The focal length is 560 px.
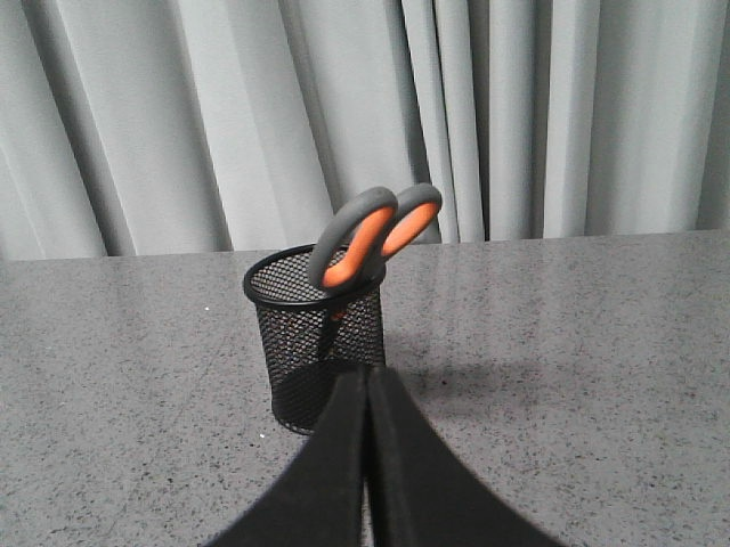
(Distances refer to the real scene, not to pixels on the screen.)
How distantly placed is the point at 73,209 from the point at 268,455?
46.4 cm

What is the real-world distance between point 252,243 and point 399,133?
0.699ft

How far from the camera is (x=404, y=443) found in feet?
0.27

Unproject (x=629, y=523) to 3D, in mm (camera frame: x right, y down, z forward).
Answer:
(126, 127, 273)

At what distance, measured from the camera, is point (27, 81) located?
59.6cm

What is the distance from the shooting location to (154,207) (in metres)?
0.65

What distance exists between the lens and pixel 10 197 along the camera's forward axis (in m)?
0.68

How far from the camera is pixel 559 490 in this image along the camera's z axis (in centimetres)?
29.5

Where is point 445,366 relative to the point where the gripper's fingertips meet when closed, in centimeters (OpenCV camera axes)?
(5.4, 4.4, 28.8)

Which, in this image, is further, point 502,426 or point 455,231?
point 455,231

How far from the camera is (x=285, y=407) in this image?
0.35 meters

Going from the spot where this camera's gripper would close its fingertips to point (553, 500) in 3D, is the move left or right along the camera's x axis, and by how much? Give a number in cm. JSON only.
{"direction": "right", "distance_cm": 9.4}

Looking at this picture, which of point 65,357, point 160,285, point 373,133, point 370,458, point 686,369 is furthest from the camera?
point 373,133

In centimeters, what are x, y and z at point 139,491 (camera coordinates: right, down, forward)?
(-13.1, 13.1, 32.1)

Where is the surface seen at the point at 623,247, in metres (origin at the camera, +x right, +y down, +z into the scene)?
(0.255, -0.014, 0.565)

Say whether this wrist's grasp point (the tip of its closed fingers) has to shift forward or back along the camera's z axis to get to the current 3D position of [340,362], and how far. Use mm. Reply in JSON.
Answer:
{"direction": "forward", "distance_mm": 215}

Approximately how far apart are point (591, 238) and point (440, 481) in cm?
56.9

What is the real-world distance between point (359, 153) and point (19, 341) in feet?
1.24

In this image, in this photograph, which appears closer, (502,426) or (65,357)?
(502,426)

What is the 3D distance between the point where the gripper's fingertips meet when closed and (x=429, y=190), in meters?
0.18

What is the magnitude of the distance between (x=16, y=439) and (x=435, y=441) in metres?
0.39

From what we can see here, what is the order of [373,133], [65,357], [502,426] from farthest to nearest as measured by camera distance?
1. [373,133]
2. [65,357]
3. [502,426]

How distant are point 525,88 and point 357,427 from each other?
53.5cm

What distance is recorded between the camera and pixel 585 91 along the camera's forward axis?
551 mm

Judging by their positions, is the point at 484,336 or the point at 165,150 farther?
the point at 165,150

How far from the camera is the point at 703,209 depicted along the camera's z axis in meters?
0.61

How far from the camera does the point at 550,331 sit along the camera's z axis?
43.6 cm
